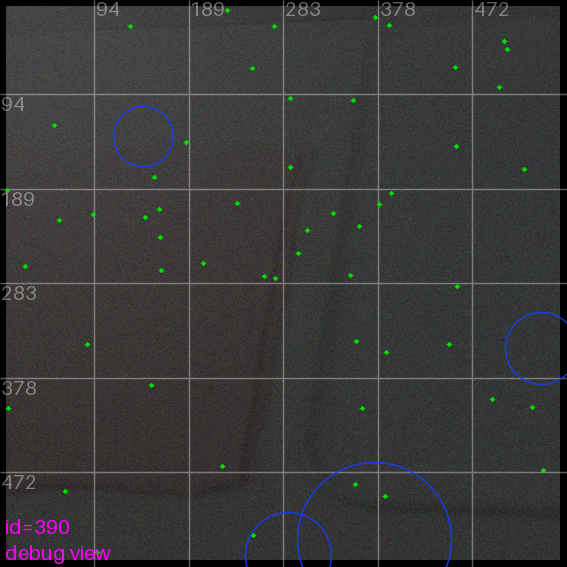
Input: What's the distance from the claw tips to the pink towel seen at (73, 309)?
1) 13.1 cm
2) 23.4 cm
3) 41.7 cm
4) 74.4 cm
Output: 3
